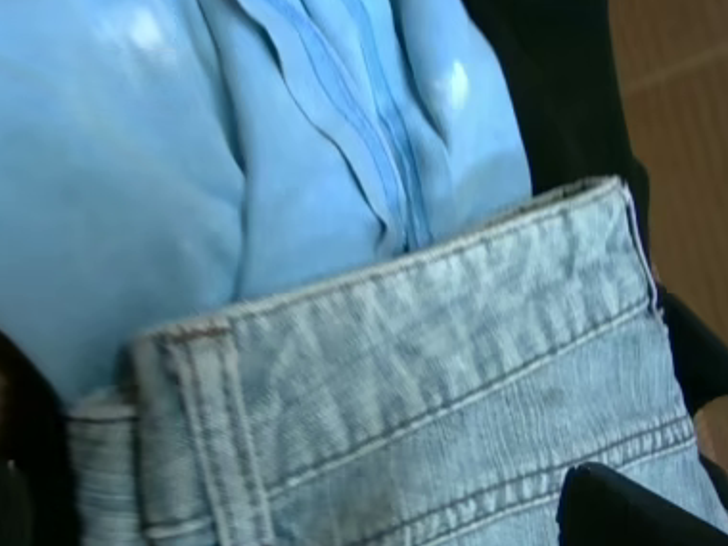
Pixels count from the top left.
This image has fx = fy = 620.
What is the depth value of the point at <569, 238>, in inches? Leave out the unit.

7.6

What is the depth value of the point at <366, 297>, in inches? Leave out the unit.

6.3

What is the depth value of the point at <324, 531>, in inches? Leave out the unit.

5.8

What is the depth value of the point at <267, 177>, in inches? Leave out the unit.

6.6

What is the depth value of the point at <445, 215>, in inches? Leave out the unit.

7.7

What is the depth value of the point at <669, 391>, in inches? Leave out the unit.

8.1

